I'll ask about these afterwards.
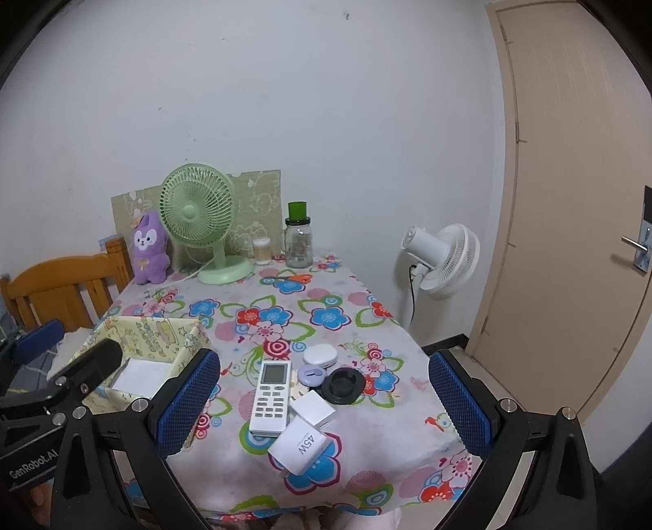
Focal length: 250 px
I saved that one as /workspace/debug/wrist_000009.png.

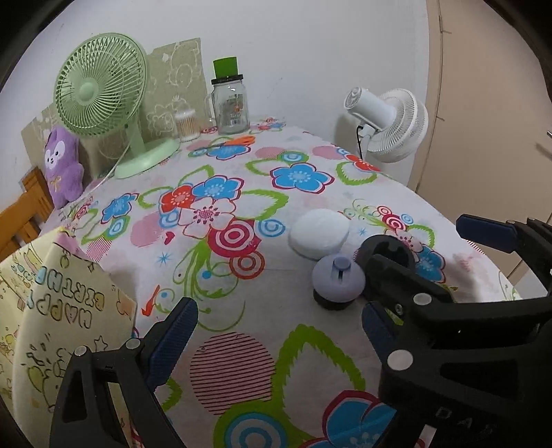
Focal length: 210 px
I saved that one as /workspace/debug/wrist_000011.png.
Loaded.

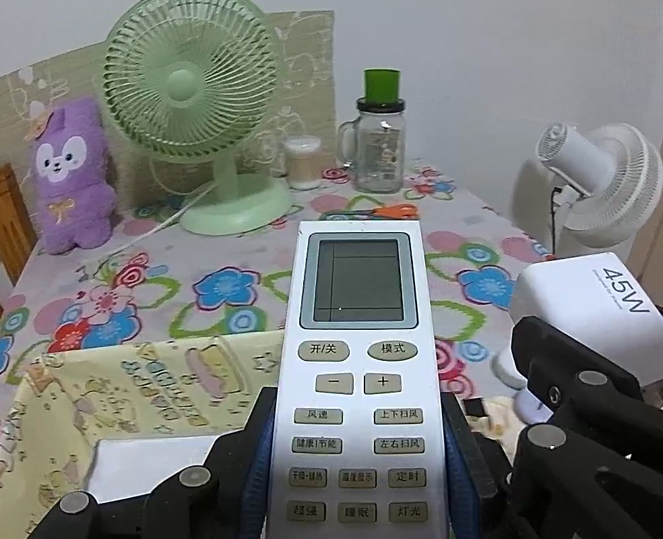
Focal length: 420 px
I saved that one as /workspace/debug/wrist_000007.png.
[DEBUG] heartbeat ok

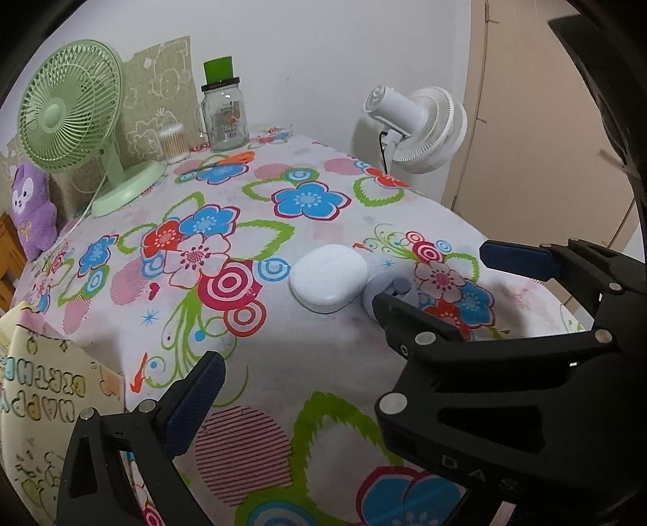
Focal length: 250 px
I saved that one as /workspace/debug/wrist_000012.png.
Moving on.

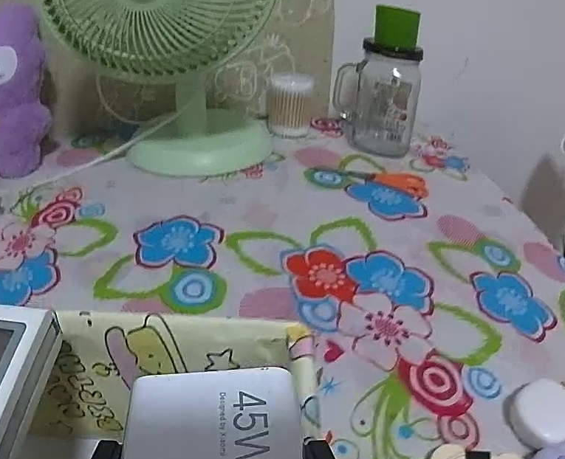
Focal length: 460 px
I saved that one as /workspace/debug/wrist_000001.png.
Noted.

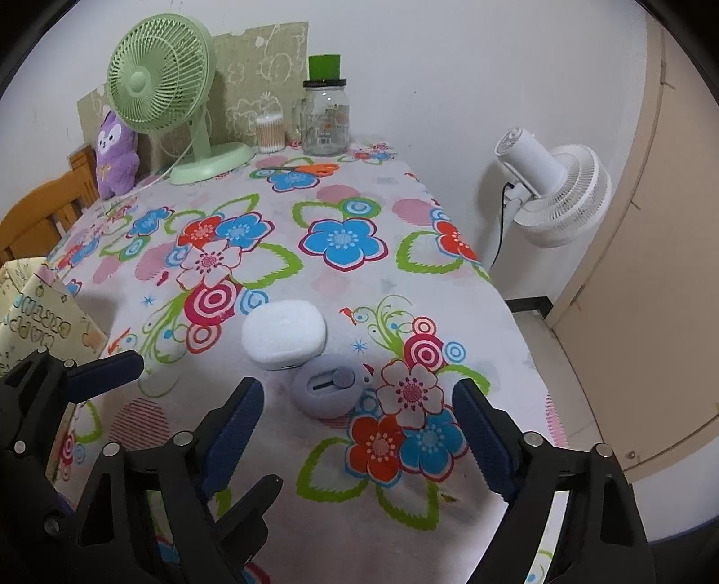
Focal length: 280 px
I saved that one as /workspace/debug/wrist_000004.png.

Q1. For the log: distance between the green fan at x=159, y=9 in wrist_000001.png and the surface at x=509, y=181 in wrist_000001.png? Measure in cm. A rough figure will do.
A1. Around 72 cm.

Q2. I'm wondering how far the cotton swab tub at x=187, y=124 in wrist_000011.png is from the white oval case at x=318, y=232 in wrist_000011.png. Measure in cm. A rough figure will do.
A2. Around 45 cm.

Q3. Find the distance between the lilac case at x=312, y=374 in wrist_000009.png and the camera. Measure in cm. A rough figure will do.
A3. Around 35 cm.

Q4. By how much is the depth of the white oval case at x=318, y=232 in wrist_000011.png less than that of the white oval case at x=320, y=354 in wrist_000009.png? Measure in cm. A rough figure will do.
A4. 21 cm.

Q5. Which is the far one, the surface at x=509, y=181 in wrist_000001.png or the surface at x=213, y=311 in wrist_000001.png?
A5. The surface at x=509, y=181 in wrist_000001.png.

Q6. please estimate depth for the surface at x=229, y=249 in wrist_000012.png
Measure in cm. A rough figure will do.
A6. Around 21 cm.

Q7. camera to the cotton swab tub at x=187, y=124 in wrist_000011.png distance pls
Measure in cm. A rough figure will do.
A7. Around 43 cm.

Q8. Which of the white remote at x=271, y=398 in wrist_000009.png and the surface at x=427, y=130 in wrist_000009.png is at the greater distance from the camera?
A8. The surface at x=427, y=130 in wrist_000009.png.

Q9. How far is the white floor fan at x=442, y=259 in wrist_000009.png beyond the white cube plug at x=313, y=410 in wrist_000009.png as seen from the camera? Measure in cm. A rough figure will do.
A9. Around 52 cm.

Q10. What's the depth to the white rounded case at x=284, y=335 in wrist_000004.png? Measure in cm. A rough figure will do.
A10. Around 16 cm.

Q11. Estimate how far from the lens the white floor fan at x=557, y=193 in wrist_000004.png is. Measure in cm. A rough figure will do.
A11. Around 44 cm.

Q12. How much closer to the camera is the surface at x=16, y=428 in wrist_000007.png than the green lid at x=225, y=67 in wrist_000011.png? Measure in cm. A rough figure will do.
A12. 15 cm.

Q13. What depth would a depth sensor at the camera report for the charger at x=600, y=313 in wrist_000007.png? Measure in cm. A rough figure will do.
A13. Around 11 cm.

